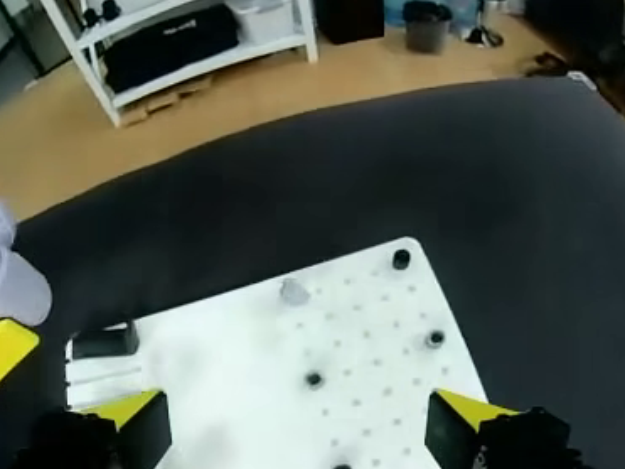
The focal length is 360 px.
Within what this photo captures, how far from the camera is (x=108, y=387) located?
0.718 feet

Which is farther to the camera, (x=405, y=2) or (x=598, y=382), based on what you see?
(x=405, y=2)

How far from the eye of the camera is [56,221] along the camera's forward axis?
33.6 cm

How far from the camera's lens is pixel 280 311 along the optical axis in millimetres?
239

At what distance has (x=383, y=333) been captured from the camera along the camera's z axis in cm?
22.1

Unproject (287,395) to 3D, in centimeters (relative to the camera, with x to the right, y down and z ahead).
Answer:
(-1.6, 10.0, 20.5)

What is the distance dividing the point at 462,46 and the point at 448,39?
105 mm

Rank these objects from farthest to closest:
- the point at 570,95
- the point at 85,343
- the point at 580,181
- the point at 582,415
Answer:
the point at 570,95 > the point at 580,181 > the point at 85,343 > the point at 582,415

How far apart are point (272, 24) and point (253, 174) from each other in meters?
1.655

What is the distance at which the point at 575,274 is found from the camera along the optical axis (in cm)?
22.9

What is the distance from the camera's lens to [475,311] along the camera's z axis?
226 mm

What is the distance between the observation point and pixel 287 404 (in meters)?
0.203

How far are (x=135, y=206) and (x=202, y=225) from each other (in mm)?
88

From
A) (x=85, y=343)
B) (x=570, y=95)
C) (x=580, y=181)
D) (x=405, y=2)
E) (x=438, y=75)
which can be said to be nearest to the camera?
(x=85, y=343)

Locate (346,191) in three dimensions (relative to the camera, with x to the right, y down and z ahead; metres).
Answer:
(0.028, -0.036, 0.298)

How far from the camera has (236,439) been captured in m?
0.192

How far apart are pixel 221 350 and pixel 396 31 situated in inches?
89.26

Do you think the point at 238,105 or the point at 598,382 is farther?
the point at 238,105

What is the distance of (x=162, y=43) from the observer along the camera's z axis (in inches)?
61.85

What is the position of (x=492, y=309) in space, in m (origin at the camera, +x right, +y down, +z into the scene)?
(0.128, 0.050, 0.225)

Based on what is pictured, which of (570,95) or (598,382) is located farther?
(570,95)

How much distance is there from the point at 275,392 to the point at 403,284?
0.367 ft

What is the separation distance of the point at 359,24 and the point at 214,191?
1.943 metres
